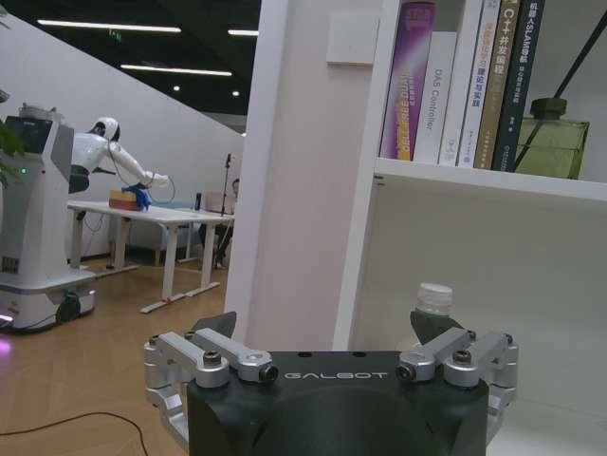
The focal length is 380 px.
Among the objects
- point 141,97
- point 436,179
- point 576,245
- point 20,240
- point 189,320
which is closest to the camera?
point 436,179

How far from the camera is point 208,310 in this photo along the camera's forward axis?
3036 mm

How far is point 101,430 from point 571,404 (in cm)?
161.6

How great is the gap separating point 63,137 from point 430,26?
2407 mm

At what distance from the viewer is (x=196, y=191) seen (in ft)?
18.473

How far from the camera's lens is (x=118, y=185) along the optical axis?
4.168 metres

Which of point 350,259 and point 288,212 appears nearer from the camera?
point 350,259

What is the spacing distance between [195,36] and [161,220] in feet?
14.503

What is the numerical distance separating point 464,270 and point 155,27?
708.1 centimetres

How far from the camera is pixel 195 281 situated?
3827mm

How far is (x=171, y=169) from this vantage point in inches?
199.87

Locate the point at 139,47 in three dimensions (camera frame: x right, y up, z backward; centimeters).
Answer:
(-287.7, 324.2, -647.6)

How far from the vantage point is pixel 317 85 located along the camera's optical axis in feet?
2.242

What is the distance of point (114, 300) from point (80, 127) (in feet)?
6.245

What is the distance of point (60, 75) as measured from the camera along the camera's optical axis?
11.532ft

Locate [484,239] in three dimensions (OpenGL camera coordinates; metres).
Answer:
(0.304, -0.013, -0.626)

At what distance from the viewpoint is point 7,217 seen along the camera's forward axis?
7.117ft

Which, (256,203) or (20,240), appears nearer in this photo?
(256,203)

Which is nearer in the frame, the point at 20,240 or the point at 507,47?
the point at 507,47

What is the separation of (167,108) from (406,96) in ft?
16.682

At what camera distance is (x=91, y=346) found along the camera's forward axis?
2179 mm

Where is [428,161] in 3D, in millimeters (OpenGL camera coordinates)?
(157, 89, -470)

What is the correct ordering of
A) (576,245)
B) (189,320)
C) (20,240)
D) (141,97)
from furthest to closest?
(141,97) > (189,320) > (20,240) > (576,245)
